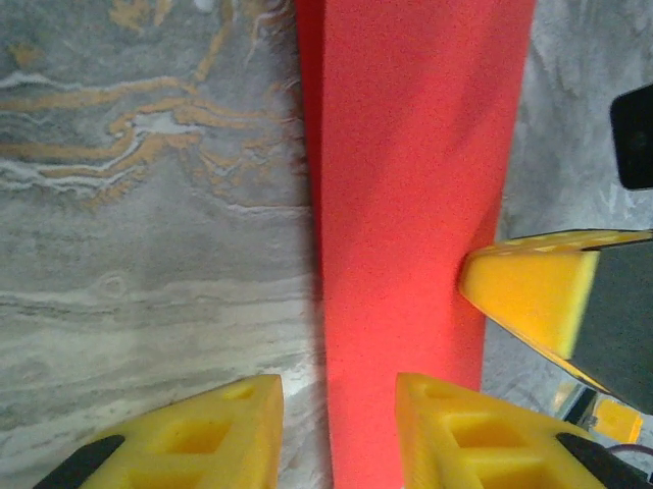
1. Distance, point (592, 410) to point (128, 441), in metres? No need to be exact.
0.50m
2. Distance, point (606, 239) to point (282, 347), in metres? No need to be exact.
0.12m
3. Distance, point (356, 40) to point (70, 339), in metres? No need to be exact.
0.08m
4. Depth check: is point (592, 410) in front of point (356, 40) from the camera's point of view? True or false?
false
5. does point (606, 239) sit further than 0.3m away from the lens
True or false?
false
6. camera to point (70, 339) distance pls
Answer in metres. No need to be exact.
0.06m
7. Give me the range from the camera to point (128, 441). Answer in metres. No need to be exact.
0.06m
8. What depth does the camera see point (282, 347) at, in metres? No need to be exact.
0.09m
